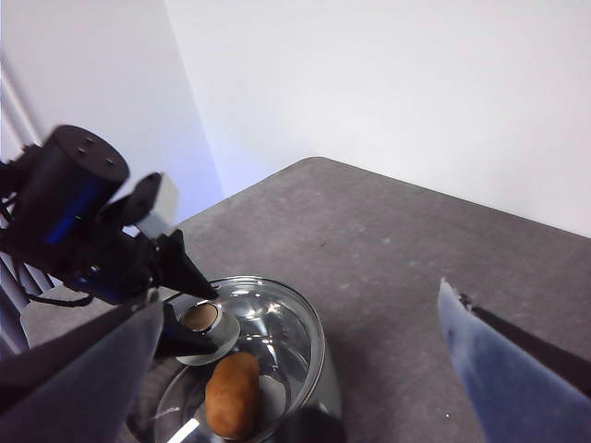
distance camera to pixel (484, 257): 70 centimetres.
distance camera to pixel (175, 125): 144 centimetres.
distance camera to pixel (307, 386): 40 centimetres.
distance camera to pixel (151, 165): 144 centimetres.
distance camera to pixel (253, 362): 9 centimetres.
